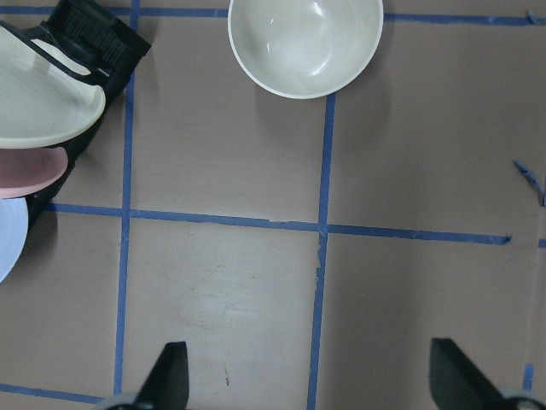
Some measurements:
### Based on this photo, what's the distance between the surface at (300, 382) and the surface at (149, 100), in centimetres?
~38.1 cm

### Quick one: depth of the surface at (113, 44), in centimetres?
Its depth is about 44.6 cm.

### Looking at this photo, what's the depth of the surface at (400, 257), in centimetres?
Looks like 45.2 cm.

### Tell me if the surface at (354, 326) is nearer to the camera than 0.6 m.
yes

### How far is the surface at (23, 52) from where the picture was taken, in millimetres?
Close to 443 mm.

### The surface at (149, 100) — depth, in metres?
Close to 0.474 m.

